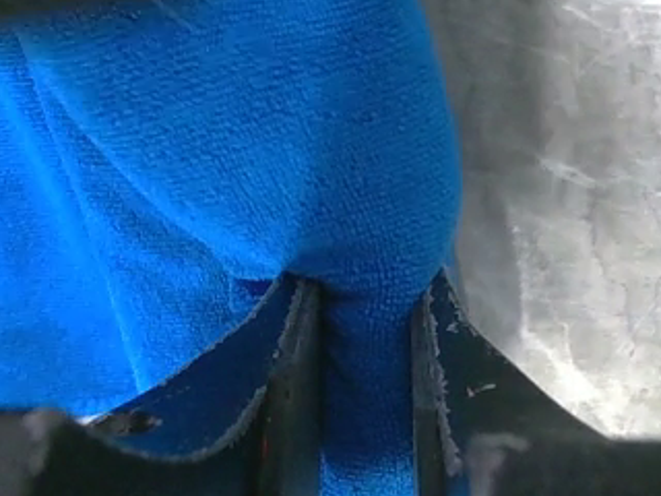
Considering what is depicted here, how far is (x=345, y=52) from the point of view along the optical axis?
12.0 cm

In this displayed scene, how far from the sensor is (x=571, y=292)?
168mm

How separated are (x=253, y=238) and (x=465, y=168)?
50 mm

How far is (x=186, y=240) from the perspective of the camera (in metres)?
0.162

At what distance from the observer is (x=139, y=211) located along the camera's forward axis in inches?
6.48

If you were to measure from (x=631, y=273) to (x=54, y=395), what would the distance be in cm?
14.1

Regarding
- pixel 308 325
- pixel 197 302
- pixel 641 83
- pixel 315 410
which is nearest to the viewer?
pixel 315 410

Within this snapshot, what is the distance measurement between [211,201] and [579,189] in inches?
2.84

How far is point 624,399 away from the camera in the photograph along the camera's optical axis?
0.177 metres

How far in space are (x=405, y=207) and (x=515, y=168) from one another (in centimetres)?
3.9

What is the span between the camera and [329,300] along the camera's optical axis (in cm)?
12.8

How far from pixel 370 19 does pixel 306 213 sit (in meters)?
0.032

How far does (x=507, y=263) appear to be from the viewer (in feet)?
0.554

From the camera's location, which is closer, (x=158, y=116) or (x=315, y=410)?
(x=315, y=410)

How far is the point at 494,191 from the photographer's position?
161mm

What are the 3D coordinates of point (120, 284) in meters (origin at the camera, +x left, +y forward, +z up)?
(0.043, 0.175, -0.007)

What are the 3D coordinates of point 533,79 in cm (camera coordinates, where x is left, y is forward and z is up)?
(-3.8, 14.8, 3.2)

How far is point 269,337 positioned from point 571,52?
0.079 meters

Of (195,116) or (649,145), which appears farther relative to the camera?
(649,145)

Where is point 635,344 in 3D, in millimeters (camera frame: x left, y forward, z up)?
(-65, 169, -21)

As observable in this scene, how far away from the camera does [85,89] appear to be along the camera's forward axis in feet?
0.436

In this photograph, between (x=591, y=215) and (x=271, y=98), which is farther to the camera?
(x=591, y=215)

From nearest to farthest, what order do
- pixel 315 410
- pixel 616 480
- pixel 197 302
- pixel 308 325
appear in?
pixel 616 480
pixel 315 410
pixel 308 325
pixel 197 302
